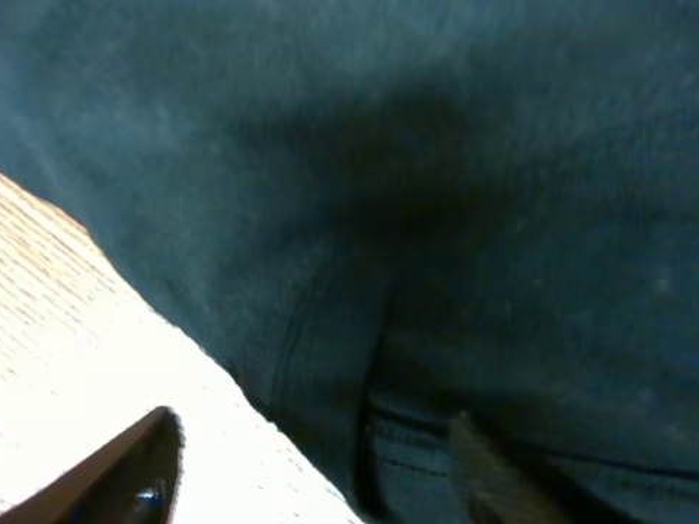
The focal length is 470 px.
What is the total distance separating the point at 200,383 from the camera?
0.394ft

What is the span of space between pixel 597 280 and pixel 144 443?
88 millimetres

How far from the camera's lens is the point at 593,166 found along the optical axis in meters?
0.091

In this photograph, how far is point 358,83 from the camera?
0.303 ft

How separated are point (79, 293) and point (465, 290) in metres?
0.100

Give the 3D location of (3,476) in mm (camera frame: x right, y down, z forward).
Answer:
(-106, 66, 136)

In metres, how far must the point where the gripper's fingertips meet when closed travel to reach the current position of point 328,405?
0.008

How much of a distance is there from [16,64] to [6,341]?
0.250ft

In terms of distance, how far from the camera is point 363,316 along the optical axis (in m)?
0.099

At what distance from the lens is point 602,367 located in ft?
0.321

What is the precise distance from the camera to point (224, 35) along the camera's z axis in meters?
0.098

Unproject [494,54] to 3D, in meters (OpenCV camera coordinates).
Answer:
(0.027, -0.038, 0.089)

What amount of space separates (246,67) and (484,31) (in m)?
0.047

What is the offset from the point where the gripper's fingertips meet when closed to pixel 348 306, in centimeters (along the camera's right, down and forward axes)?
(0.7, -2.5, 0.4)

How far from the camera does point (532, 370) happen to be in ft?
0.329

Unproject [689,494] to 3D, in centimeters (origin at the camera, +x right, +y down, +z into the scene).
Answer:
(6.8, 4.7, 10.0)

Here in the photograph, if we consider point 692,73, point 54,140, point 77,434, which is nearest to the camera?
point 692,73

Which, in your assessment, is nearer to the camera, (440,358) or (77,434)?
(440,358)

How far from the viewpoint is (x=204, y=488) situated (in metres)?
0.125

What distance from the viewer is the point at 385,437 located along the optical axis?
0.104m

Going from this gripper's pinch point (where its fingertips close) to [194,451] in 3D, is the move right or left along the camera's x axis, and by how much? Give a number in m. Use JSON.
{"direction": "left", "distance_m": 0.034}

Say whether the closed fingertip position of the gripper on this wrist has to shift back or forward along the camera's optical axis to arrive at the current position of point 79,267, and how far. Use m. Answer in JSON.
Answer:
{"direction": "forward", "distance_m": 0.027}

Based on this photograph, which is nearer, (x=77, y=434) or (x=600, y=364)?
(x=600, y=364)

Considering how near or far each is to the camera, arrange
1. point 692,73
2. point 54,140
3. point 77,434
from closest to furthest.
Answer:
point 692,73 → point 54,140 → point 77,434

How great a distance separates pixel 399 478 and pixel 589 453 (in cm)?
4.0

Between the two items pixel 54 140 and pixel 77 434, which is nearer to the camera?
pixel 54 140
